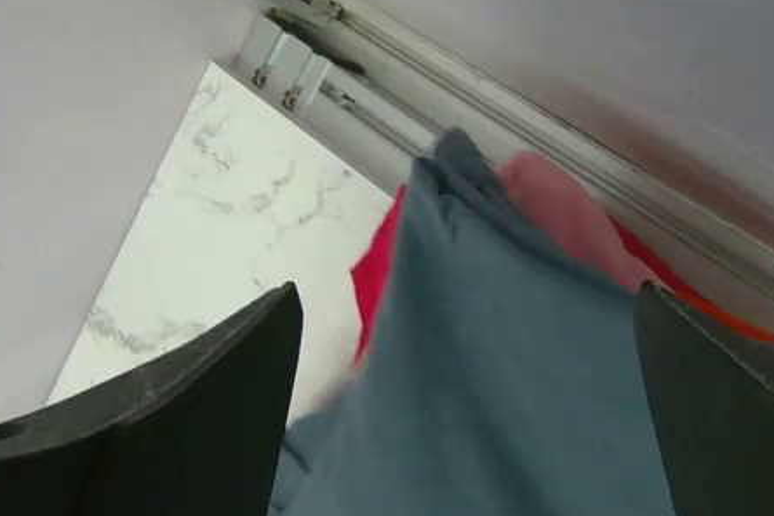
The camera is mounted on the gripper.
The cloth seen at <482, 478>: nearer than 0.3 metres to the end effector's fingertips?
yes
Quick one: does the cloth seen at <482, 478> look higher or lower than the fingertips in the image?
lower
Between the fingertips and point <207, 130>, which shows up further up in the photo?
point <207, 130>
